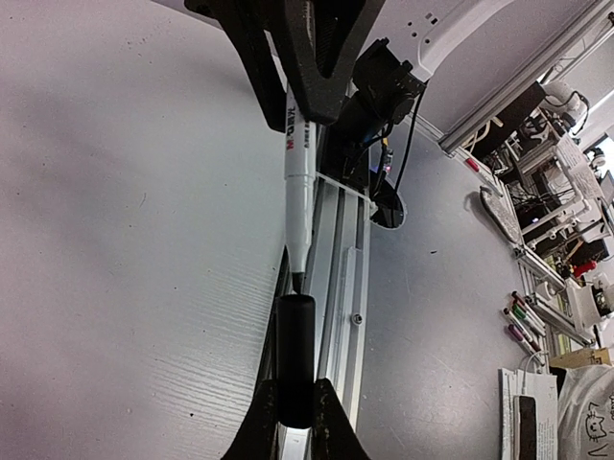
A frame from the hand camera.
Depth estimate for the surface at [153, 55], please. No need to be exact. about 39 cm
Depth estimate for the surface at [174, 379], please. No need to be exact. about 22 cm
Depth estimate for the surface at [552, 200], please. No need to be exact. about 249 cm
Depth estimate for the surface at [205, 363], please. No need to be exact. about 24 cm
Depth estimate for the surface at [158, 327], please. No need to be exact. about 24 cm
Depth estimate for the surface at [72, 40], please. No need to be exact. about 33 cm
